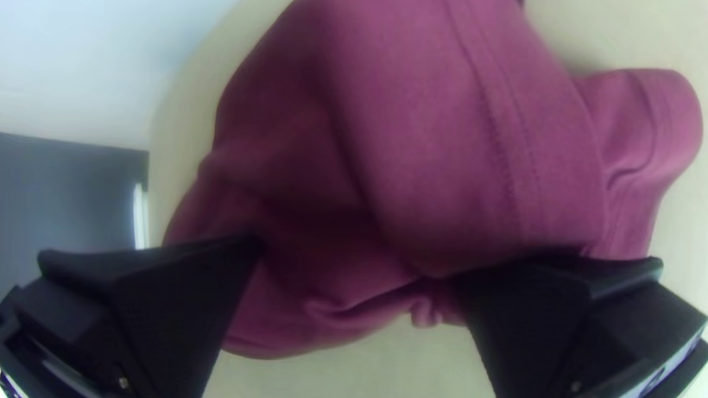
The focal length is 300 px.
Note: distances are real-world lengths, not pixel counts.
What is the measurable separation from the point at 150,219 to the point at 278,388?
0.31 meters

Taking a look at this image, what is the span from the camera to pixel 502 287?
0.07 meters

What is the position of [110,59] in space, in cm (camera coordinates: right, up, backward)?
(-53.4, 28.5, -42.7)

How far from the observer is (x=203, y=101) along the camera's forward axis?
0.23 m

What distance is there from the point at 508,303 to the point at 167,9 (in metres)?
0.56

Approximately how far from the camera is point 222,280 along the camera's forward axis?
0.08 metres

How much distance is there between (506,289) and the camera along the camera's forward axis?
2.73 inches

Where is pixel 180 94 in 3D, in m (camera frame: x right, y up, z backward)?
(-0.192, 0.110, -0.272)

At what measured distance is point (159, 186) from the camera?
0.31m

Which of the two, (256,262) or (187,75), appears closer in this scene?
(256,262)

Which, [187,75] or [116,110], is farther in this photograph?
[116,110]

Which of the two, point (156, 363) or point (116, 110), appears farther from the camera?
point (116, 110)

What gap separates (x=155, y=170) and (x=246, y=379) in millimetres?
284

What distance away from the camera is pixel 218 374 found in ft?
0.74

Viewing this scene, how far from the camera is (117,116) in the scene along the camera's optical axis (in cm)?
70.0

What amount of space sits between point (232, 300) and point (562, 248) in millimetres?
99

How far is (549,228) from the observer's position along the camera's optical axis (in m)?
0.06
